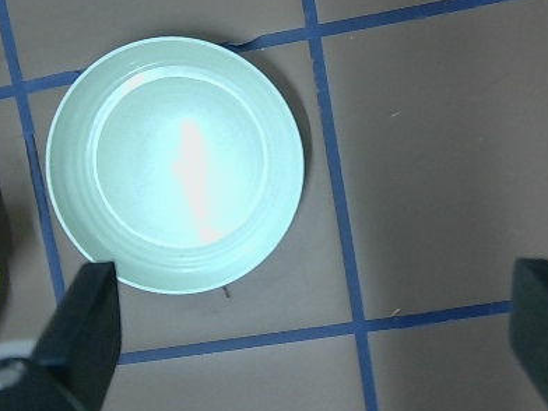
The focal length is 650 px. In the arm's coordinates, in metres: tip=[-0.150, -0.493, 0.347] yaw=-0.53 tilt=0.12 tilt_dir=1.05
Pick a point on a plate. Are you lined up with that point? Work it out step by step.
Plate: at (174, 158)
Where the gripper would land: (294, 128)
Offset right in the image ≈ -0.095 m
Offset up in the image ≈ -0.024 m
Image right, in the arm's axes = (cos(yaw), sin(yaw)) = (cos(-0.53), sin(-0.53)) = (0.863, -0.506)
Image up, in the arm's axes = (-sin(yaw), cos(yaw)) = (0.506, 0.863)
Move = offset right × image right + offset up × image up = -0.095 × (0.863, -0.506) + (-0.024) × (0.506, 0.863) = (-0.094, 0.027) m
Goal = tip + move = (-0.150, -0.493) + (-0.094, 0.027) = (-0.244, -0.466) m
Length of the move = √((-0.094)² + 0.027²) = 0.098 m
Lined up (within 0.02 m)? 0.098 ≥ 0.02, so no
